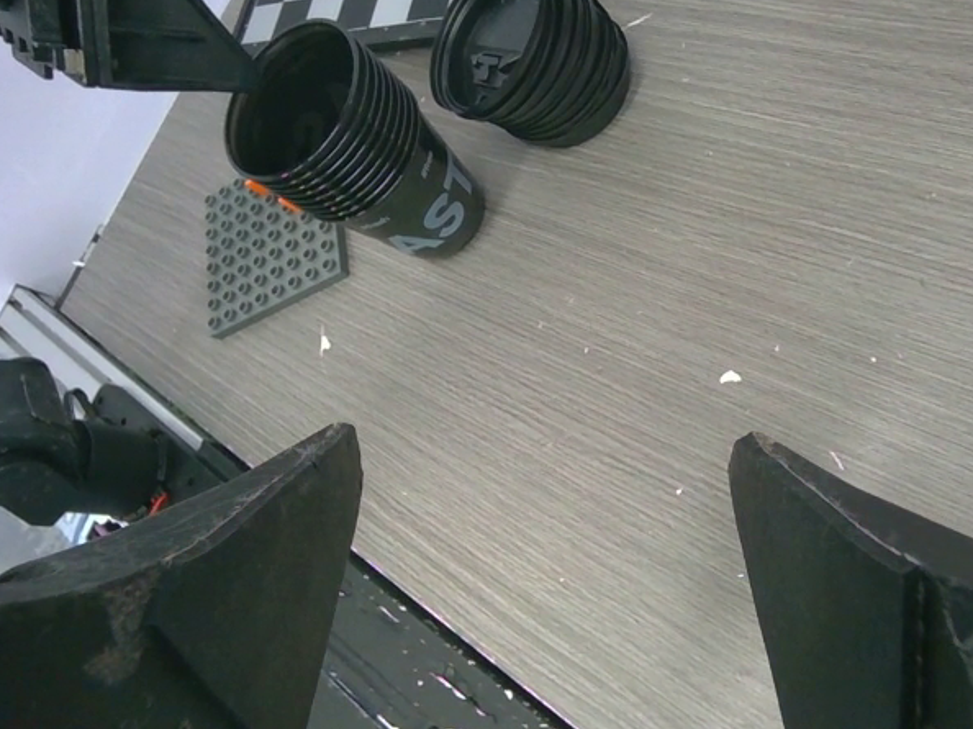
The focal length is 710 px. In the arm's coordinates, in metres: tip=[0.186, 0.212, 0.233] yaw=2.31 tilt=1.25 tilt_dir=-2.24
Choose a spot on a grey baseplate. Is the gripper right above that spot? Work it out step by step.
Grey baseplate: pixel (274, 253)
Spot straight below the gripper: (751, 538)
Error right in the picture ~ -0.324 m
Error up in the picture ~ 0.219 m
Picture right, in the arm's axes = (cos(yaw), sin(yaw)) = (cos(2.31), sin(2.31)) = (-0.674, 0.739)
Picture up, in the arm's axes = (-sin(yaw), cos(yaw)) = (-0.739, -0.674)
Move = error right * picture right + error up * picture up = -0.324 * (-0.674, 0.739) + 0.219 * (-0.739, -0.674) = (0.057, -0.387) m
Goal = tip + move = (0.186, 0.212) + (0.057, -0.387) = (0.243, -0.175) m
Length of the move = sqrt(0.057**2 + (-0.387)**2) = 0.391 m
Lined up (within 0.02 m)? 0.391 >= 0.02, so no
